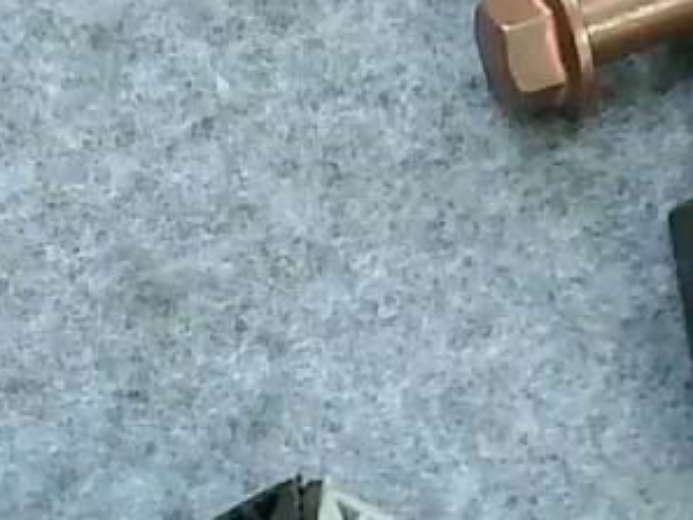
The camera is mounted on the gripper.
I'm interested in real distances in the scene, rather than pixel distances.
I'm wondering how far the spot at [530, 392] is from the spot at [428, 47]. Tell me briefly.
About 4.3 cm, straight-line.

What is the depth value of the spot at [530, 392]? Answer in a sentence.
The camera is 12.3 cm from the spot at [530, 392].

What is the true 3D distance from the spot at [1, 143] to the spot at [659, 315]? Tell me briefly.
Close to 8.1 cm.

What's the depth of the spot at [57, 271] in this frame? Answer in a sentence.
It's 12.7 cm away.

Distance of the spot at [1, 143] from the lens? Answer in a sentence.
The spot at [1, 143] sits about 12.9 cm away.

